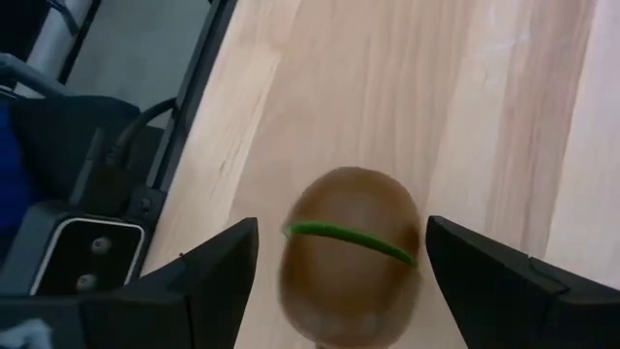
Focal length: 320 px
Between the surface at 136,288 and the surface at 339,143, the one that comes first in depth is the surface at 136,288.
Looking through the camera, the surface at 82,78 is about 148.9 centimetres away.
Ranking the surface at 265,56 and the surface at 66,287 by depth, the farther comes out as the surface at 265,56.
